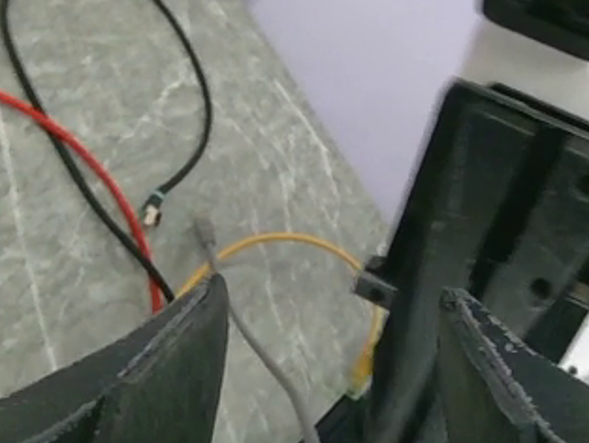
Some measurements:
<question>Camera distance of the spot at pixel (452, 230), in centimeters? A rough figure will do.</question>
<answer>Roughly 21 centimeters.</answer>
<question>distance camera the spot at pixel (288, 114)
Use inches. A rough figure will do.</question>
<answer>That's 32 inches.</answer>
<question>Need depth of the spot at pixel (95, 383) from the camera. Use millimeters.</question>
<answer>About 94 millimeters.</answer>
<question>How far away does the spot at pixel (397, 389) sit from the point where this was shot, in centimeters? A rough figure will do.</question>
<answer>Close to 20 centimeters.</answer>
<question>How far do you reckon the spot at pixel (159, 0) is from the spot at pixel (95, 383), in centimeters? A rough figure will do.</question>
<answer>approx 70 centimeters</answer>
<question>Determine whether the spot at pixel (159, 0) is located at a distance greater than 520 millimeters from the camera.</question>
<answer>yes</answer>
